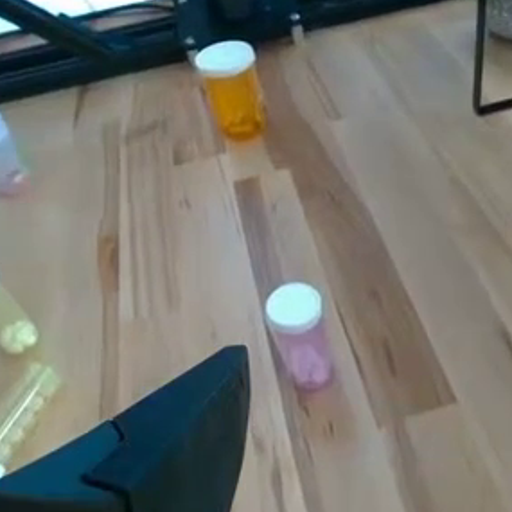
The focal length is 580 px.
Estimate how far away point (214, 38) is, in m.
0.58
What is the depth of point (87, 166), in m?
0.48
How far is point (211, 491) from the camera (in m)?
0.08
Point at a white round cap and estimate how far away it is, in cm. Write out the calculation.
Pixel: (293, 306)
Edges: (264, 308), (322, 308)
Size in the image = 322 - 264 = 58 px
Real size ~ 2.7 cm
Depth = focal length * real size / size in the image = 580 * 2.7 / 58 = 27.0 cm
